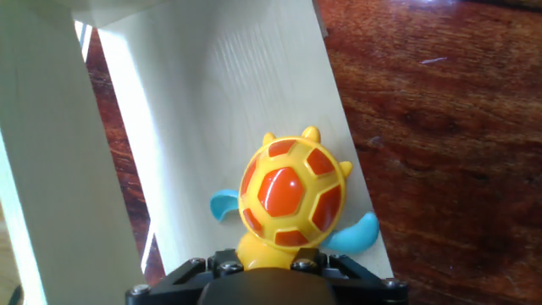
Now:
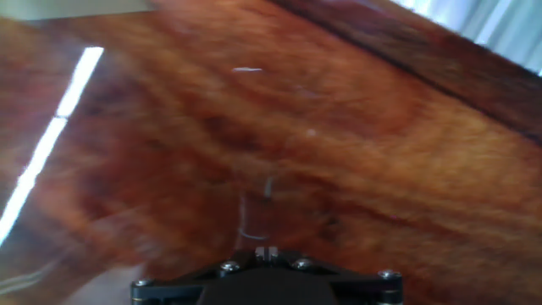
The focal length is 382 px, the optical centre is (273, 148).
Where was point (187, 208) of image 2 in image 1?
[403, 200]
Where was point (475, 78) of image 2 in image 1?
out of view
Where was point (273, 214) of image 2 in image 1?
[490, 188]
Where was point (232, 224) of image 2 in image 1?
[451, 205]
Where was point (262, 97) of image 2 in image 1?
[451, 81]
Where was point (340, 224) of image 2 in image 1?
out of view
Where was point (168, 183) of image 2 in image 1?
[379, 181]
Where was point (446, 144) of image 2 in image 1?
out of view
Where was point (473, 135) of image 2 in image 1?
out of view
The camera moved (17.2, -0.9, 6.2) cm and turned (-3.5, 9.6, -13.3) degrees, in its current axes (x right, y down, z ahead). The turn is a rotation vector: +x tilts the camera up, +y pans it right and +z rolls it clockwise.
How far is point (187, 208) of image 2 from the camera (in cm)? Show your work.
In image 1: (403, 200)
Lens distortion: small
With the camera's turn undone = (403, 200) rotated by (3.5, -9.6, 13.3) degrees = (323, 195)
Shift in x = 323 - 187 = 136 px
Pixels from centre = 323 - 273 = 50 px
Depth = (focal length * move right - pixels from centre * move ahead) / shift = (382 * 17.2 - 50 * 6.2) / 136 = (6570.4 - 310) / 136 = 6260.4 / 136 = 46.0 cm
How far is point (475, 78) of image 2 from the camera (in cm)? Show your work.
In image 1: out of view, so can't triangulate
Depth by eye: about 43.5 cm
